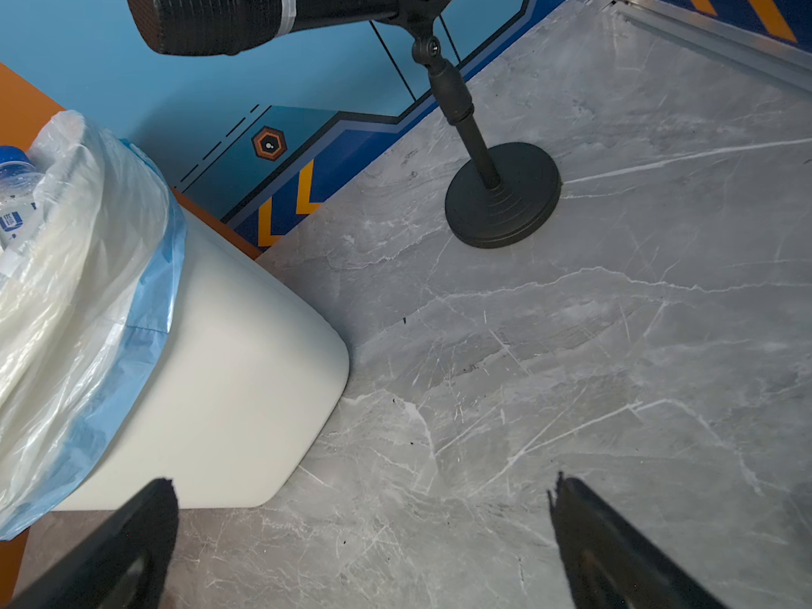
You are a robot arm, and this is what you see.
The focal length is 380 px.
In the image, the black stand near [503, 190] is, relative to the black microphone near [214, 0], on the right.
In terms of distance from the viewer, the black stand near [503, 190] is, compared with the black microphone, farther.
For the black microphone versus the black stand near [503, 190] in the camera frame, the vertical direction is up.
